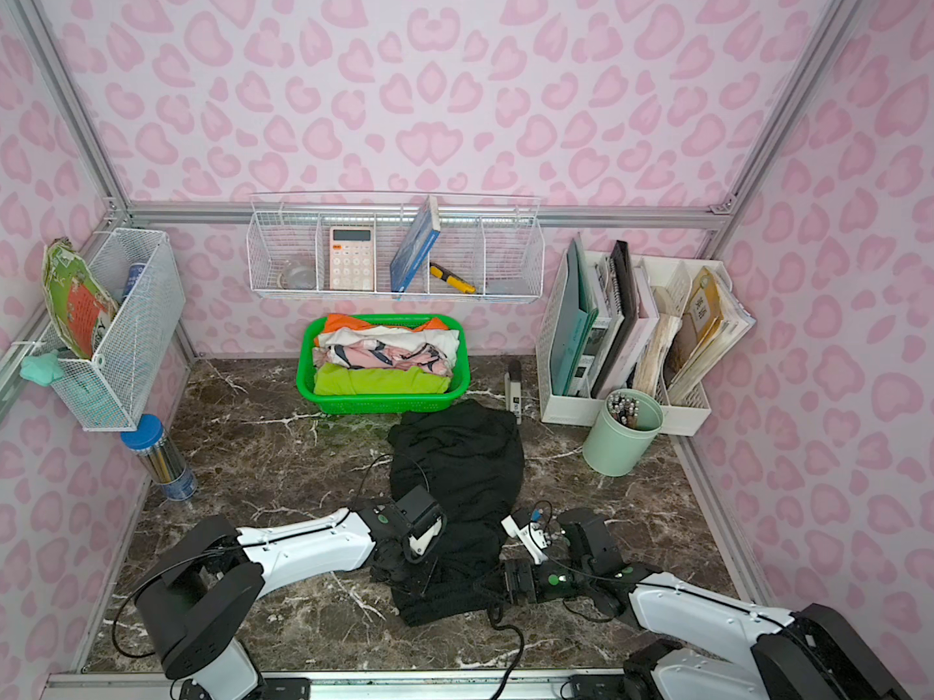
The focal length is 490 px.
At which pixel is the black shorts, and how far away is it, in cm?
(477, 447), 103.9 cm
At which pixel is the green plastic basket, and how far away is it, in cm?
(307, 329), 118.2 cm
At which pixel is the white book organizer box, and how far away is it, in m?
(624, 340), 0.904 m
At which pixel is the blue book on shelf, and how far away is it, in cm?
(423, 239), 88.0 cm
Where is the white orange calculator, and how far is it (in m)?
(350, 248), 0.964 m
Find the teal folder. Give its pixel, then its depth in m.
(576, 322), 0.886 m
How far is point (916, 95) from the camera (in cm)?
65.0
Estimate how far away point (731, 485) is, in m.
1.01
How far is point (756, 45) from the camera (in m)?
0.77
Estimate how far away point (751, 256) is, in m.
0.95
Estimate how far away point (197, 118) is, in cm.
85.4
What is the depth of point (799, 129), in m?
0.82
